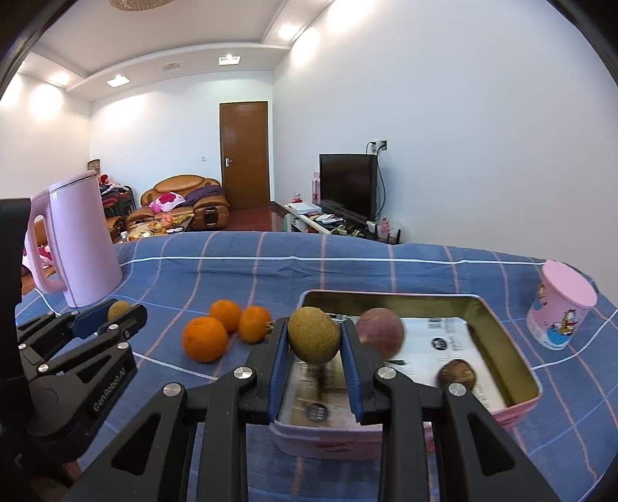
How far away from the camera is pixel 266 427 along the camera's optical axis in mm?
146

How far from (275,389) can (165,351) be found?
200 mm

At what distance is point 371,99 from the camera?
4.605 feet

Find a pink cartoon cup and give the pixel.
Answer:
(560, 309)

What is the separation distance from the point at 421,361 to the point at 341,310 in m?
0.100

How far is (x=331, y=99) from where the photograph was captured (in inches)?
73.44

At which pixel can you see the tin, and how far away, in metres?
(506, 340), 0.155 metres

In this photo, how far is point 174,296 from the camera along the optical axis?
0.978 feet

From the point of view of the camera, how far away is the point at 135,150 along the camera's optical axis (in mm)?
2873

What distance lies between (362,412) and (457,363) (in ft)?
0.499

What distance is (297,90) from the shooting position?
8.272 ft

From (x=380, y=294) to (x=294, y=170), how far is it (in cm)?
316.3

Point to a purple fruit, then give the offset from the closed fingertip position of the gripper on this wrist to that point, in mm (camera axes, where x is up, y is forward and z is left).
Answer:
(381, 336), offset (-21, 54, -56)

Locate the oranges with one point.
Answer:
[205, 339]

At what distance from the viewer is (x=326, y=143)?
7.047 ft

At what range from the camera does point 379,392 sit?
2.82 inches

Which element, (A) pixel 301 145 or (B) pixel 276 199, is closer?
(A) pixel 301 145

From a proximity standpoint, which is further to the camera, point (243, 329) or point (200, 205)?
point (200, 205)

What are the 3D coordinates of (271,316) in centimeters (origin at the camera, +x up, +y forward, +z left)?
(-5.8, 27.0, 4.7)

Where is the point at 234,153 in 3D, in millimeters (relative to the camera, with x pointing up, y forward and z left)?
(1975, 3681, 1356)
